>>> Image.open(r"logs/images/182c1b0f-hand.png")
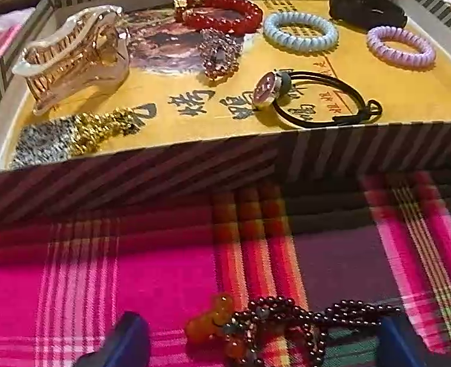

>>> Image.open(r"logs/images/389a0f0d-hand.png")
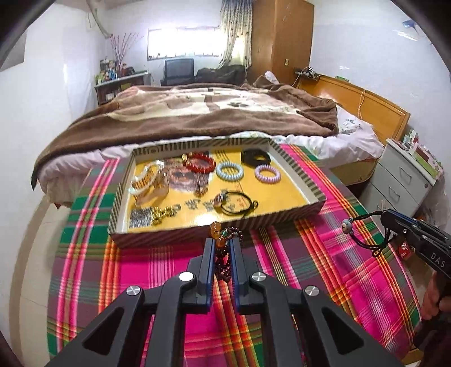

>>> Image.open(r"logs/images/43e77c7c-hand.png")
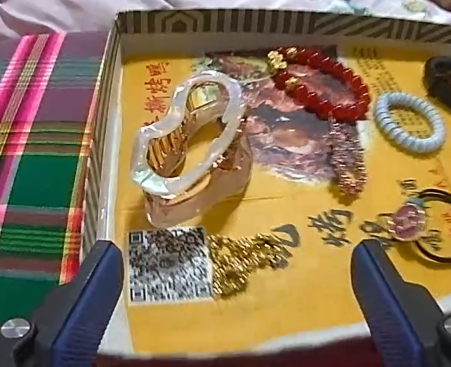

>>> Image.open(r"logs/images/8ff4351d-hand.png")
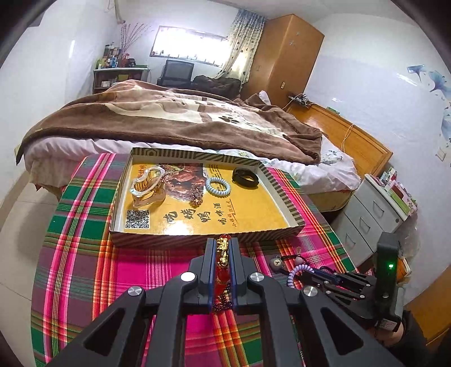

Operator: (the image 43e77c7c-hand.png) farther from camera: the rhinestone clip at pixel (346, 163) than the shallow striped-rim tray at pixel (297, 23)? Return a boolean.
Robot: false
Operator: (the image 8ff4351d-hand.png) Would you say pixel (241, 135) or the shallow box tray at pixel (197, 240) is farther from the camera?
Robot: pixel (241, 135)
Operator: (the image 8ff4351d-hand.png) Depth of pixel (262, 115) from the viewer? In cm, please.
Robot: 155.3
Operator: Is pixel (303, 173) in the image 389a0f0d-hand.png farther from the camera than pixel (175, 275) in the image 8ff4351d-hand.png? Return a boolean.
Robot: true
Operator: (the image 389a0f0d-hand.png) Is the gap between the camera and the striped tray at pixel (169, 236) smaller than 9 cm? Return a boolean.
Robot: false
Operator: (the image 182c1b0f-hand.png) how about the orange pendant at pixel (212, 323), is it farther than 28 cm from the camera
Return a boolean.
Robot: false
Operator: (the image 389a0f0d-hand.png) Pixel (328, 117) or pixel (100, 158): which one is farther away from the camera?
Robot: pixel (328, 117)
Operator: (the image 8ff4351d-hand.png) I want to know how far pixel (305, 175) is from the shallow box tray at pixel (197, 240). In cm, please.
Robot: 70.0
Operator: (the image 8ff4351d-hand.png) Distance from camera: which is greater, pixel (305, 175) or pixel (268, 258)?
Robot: pixel (305, 175)
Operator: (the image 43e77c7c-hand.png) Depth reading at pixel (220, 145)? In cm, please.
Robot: 17.9
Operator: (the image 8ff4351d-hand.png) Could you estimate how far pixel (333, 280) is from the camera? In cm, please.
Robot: 20.1
